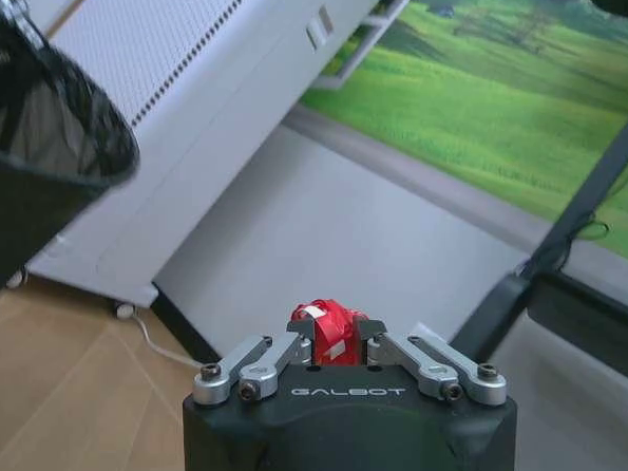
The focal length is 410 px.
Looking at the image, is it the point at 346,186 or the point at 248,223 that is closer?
the point at 346,186

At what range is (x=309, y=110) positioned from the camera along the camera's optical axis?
1.288 meters

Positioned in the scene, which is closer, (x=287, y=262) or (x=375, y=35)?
(x=287, y=262)

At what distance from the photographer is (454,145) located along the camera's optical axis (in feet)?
3.457

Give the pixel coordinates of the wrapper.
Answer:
(326, 332)

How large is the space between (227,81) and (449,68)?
0.645m

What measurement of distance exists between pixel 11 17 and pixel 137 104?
1.327 ft

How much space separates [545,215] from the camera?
90.4 centimetres

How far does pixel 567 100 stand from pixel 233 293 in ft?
3.192

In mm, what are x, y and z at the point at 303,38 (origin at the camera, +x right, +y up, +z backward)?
(-25, 456, -950)

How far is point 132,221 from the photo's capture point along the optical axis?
2.863 ft

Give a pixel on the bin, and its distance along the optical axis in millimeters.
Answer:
[39,152], 486 millimeters

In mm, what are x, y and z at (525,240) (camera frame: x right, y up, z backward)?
(462, -10, -901)

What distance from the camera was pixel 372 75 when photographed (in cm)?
124.4

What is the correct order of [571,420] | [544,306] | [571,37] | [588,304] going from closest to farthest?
1. [588,304]
2. [544,306]
3. [571,420]
4. [571,37]

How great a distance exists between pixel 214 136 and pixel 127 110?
7.25 inches

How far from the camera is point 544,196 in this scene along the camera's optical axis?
0.919m

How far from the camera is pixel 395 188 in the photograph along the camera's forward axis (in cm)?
107.2

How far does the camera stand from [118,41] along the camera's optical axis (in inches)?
36.42
